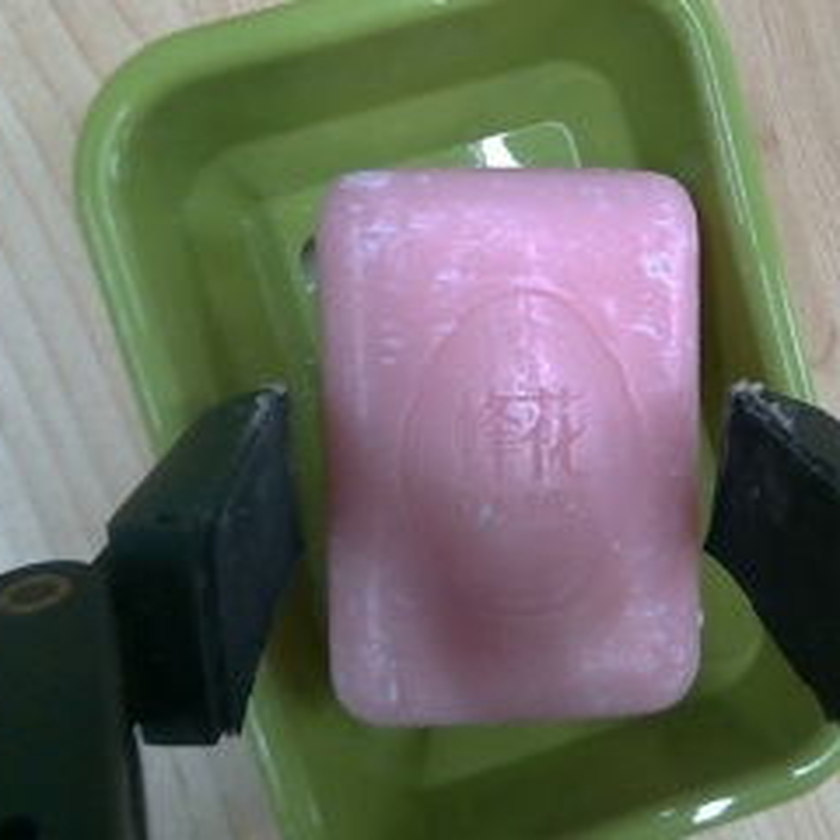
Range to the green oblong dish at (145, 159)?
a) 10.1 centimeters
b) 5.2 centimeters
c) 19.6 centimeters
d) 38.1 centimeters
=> a) 10.1 centimeters
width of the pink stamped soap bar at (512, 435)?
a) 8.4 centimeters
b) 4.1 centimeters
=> b) 4.1 centimeters
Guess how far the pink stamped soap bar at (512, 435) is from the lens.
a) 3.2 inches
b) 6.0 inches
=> a) 3.2 inches
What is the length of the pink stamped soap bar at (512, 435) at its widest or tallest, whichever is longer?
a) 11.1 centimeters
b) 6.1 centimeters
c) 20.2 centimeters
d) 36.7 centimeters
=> b) 6.1 centimeters
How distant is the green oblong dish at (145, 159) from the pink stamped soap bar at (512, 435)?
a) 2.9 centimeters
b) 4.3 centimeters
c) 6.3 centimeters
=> c) 6.3 centimeters
